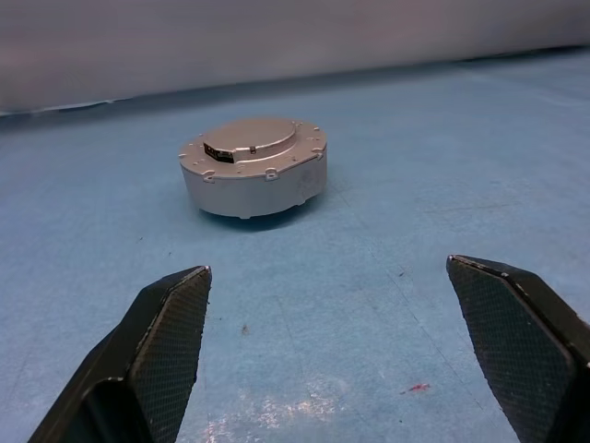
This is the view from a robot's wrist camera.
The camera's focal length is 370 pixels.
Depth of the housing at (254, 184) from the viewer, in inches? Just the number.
8.9

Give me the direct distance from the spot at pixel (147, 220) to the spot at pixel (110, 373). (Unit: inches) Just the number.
8.1

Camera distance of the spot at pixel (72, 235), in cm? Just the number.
24.4

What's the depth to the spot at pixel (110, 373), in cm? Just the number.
6.0

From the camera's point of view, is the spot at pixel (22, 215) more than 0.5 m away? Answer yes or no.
No

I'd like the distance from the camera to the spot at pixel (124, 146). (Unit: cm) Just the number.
36.7

